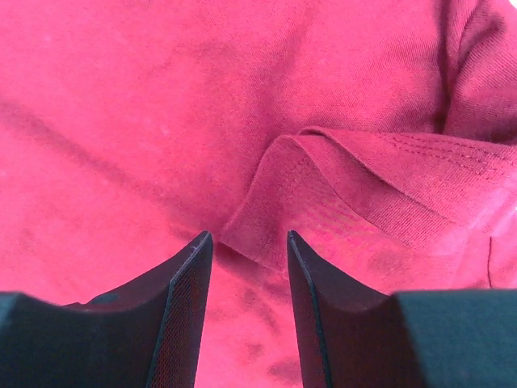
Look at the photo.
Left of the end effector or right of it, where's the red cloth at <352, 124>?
right
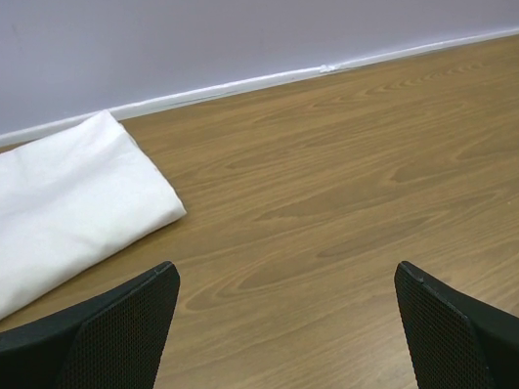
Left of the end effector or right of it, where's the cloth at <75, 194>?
left
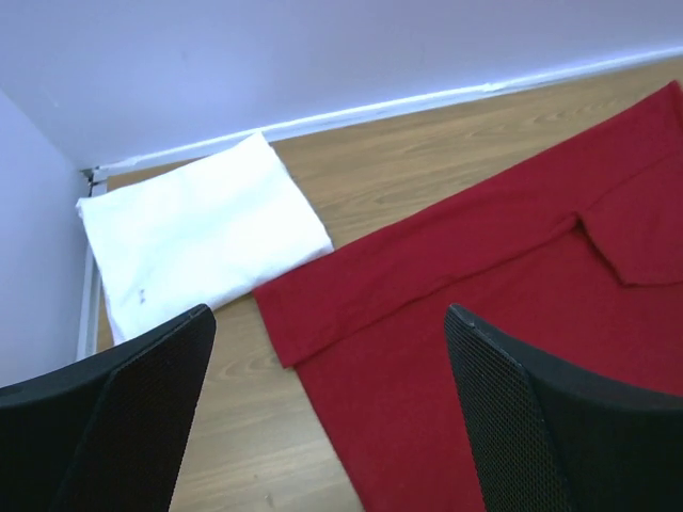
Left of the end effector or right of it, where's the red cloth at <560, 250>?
right
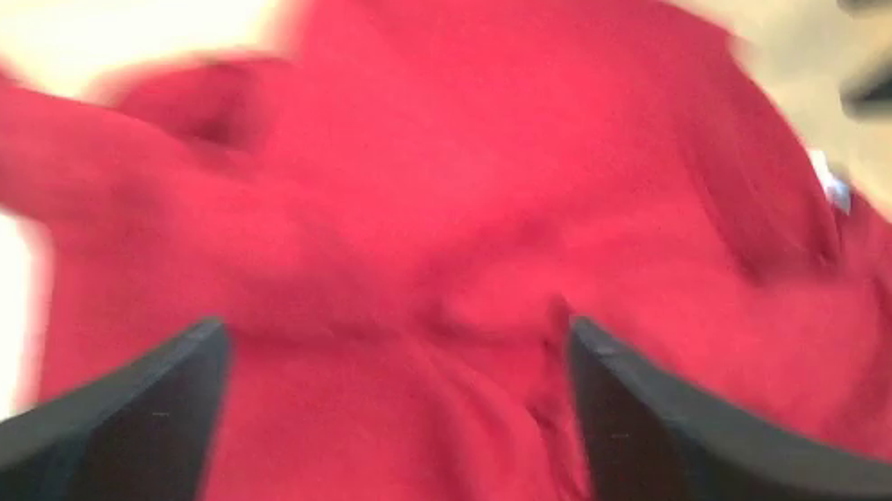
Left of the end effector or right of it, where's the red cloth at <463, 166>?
right
